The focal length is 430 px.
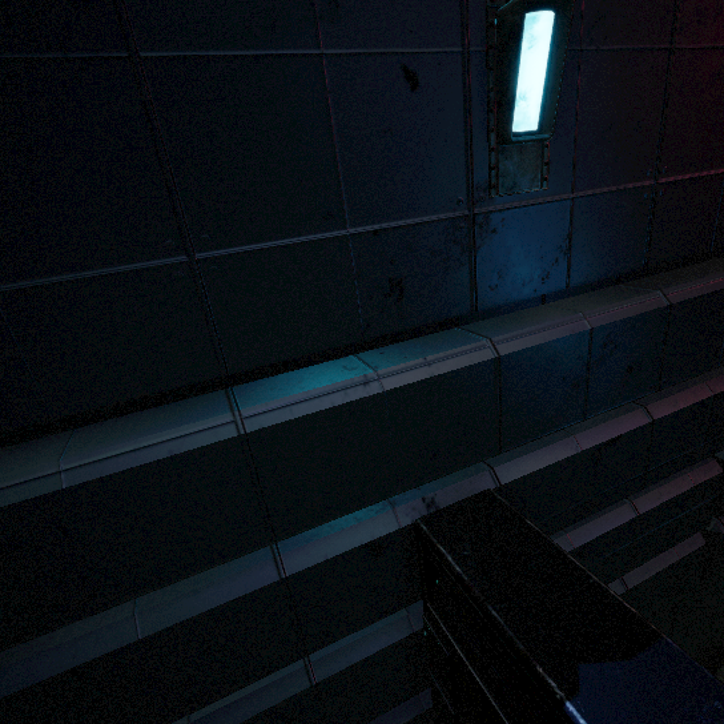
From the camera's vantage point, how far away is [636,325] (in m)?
2.91

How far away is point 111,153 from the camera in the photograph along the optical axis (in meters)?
1.75

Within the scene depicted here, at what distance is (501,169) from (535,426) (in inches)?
63.3

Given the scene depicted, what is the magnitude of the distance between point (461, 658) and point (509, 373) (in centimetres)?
170

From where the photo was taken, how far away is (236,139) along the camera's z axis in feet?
6.21

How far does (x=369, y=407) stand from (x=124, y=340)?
1.20m

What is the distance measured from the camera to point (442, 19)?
2.08m

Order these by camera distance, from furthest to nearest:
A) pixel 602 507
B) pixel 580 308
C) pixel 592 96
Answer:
1. pixel 602 507
2. pixel 580 308
3. pixel 592 96

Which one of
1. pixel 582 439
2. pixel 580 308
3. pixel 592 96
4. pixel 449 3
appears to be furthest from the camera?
pixel 582 439

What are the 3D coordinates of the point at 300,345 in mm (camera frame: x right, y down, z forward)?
(-322, -82, 2256)

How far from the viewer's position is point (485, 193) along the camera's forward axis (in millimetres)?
2418

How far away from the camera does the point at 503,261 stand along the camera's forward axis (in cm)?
260

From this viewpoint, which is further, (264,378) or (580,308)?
(580,308)

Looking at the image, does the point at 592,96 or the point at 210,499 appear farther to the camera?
the point at 592,96

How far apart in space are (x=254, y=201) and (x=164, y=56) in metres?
0.59

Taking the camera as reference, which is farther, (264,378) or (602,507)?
(602,507)

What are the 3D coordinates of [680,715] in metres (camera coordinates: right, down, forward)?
(1.16, 1.28, 1.45)

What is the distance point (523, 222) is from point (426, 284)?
28.8 inches

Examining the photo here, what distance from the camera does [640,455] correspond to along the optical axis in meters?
3.38

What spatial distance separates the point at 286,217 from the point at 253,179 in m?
0.21

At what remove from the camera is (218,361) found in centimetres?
212

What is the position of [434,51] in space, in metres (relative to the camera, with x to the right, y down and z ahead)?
(0.35, -1.49, 2.10)

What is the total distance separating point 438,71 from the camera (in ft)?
7.01
